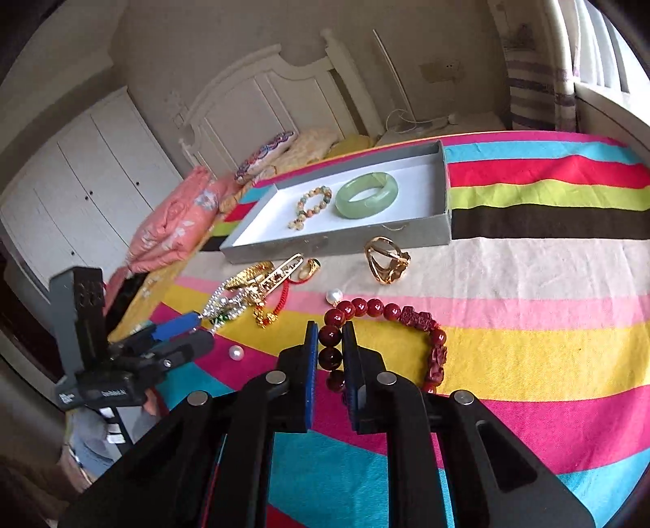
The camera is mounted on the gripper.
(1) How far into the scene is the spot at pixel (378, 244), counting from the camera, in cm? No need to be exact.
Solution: 22 centimeters
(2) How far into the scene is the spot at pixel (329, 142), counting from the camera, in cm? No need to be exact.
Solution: 107 centimeters
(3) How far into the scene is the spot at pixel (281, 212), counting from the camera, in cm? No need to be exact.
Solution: 39 centimeters
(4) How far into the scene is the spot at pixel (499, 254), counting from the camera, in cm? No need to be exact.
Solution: 16 centimeters
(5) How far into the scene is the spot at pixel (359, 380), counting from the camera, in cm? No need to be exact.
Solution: 8 centimeters
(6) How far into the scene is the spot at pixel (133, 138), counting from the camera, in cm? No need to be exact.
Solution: 154 centimeters
